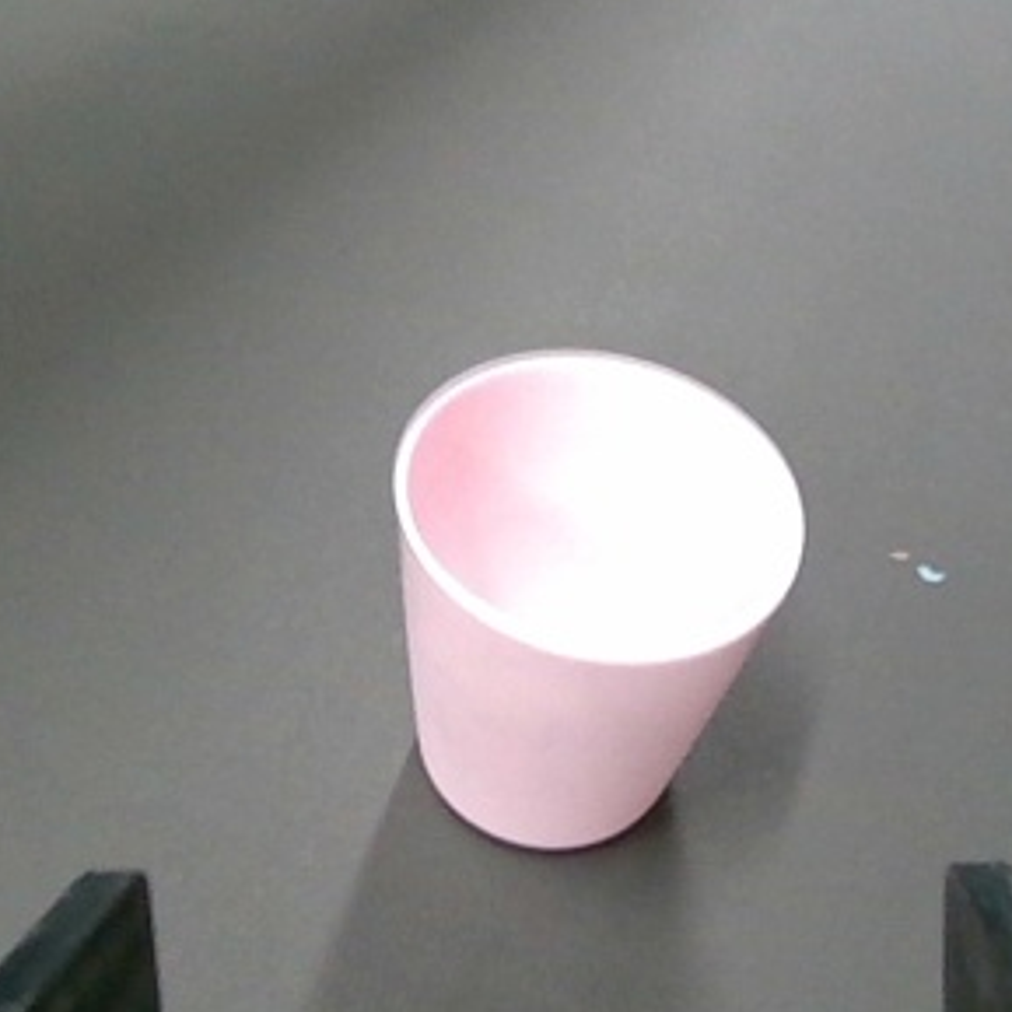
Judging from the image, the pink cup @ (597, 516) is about 10 cm long.
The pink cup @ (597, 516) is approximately 7 cm in width.
